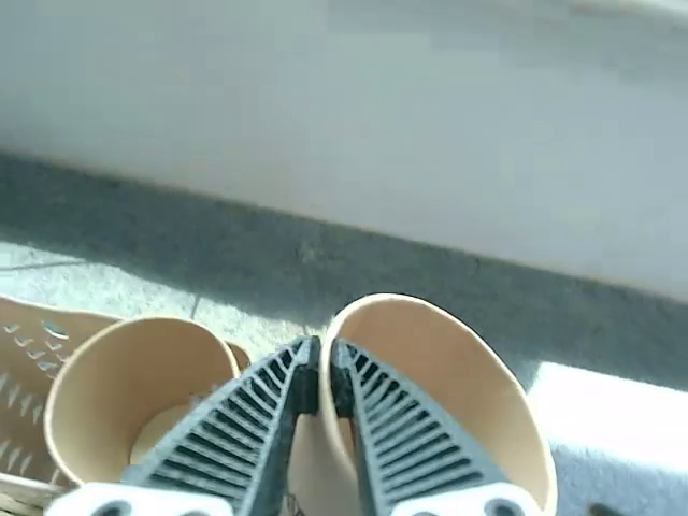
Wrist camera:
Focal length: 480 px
(1) Quick one: the surface at (541, 82) nearer the lens than the surface at (614, 285)?
Solution: Yes.
(2) What's the camera's distance to the surface at (518, 190), in cm? Don't use digits.
Solution: Forty-two centimetres.
(3) Which lies at a shorter distance from the camera: the surface at (229, 75) or the surface at (485, 278)?
Solution: The surface at (229, 75).
(4) Depth to the surface at (38, 83), please. (in cm) Don't use digits.
Solution: Forty-two centimetres.
